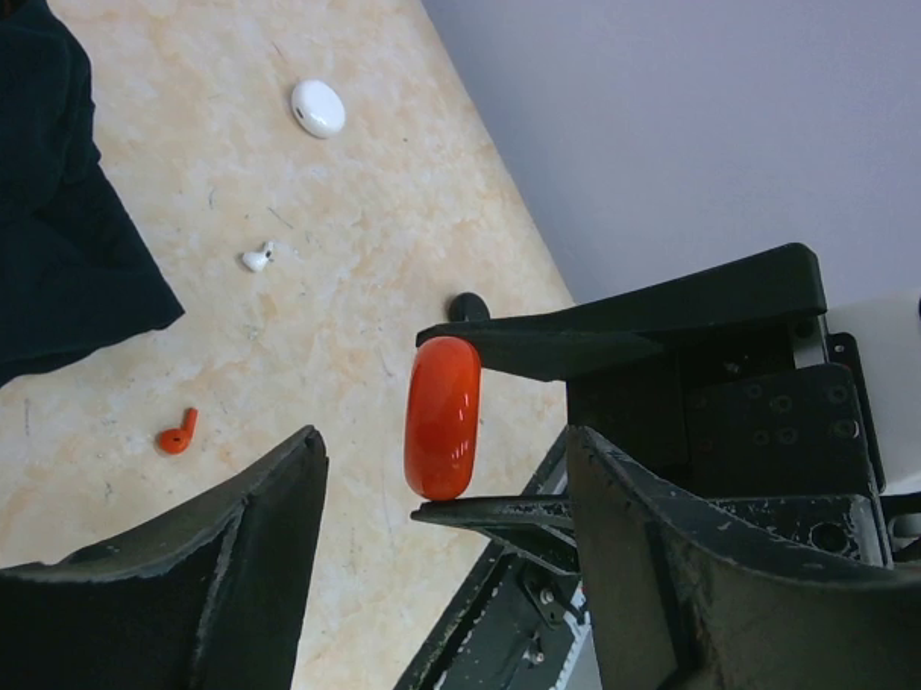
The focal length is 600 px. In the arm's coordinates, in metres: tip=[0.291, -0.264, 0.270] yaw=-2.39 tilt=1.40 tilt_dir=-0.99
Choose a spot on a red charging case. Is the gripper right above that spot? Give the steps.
Red charging case: at (442, 416)
Spot straight below the gripper: (418, 450)
Error right in the image ≈ 0.003 m
Error up in the image ≈ 0.009 m
Image right, in the arm's axes = (cos(yaw), sin(yaw)) = (cos(-2.39), sin(-2.39)) = (-0.731, -0.683)
Image up, in the arm's axes = (-sin(yaw), cos(yaw)) = (0.683, -0.731)
Move = error right × image right + error up × image up = 0.003 × (-0.731, -0.683) + 0.009 × (0.683, -0.731) = (0.004, -0.009) m
Target = tip + move = (0.291, -0.264) + (0.004, -0.009) = (0.295, -0.273) m
Length of the move = √(0.004² + (-0.009)²) = 0.010 m
Lined up (within 0.02 m)? 0.010 < 0.02, so yes
